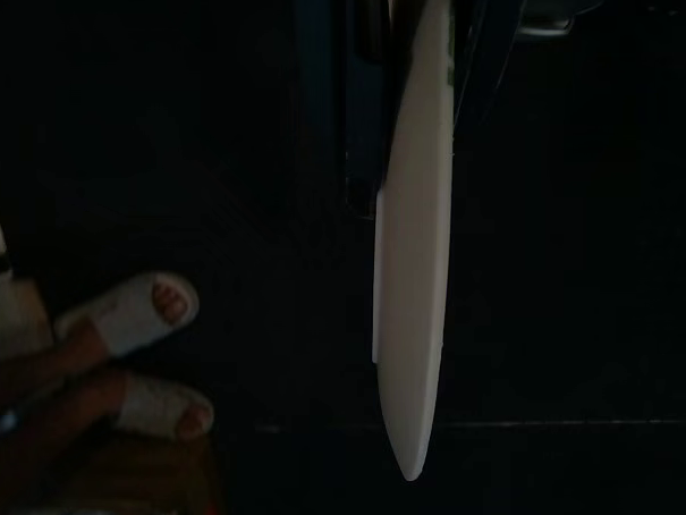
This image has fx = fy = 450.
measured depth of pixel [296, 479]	0.814 metres
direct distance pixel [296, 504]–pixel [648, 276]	0.704 metres
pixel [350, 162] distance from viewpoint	0.080 metres
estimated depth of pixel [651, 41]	0.540 metres
